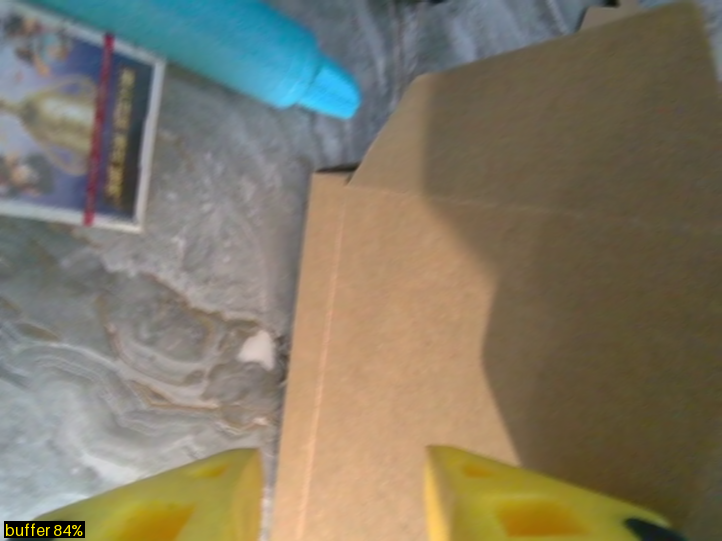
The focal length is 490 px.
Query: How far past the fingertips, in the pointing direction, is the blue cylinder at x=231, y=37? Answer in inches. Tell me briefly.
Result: Around 4.6 inches to go.
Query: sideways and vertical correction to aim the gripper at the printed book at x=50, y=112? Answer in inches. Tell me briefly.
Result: Translate 3.4 inches left and 2.3 inches up.
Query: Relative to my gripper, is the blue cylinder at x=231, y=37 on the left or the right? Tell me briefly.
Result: It's left for the blue cylinder at x=231, y=37.
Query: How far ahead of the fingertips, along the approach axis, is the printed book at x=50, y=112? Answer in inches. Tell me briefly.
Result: 3.2 inches in the pointing direction.
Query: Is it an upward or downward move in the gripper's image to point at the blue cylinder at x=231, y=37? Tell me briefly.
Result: Should be up.
